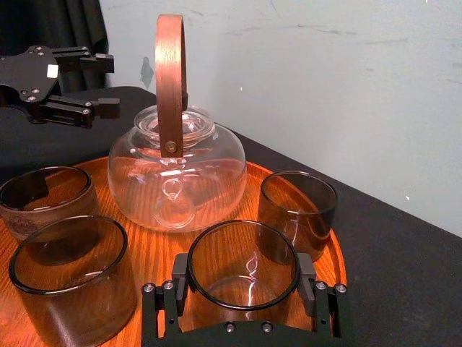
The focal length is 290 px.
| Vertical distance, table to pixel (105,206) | 0.0 cm |
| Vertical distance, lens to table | 19.3 cm |
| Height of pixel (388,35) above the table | 17.6 cm |
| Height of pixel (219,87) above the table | 6.5 cm |
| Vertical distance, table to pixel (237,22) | 17.5 cm |
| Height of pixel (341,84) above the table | 11.8 cm |
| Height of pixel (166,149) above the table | 9.4 cm |
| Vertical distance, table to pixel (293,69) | 12.3 cm |
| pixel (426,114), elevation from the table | 10.7 cm |
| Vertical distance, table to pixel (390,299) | 0.0 cm |
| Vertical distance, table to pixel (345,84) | 11.9 cm |
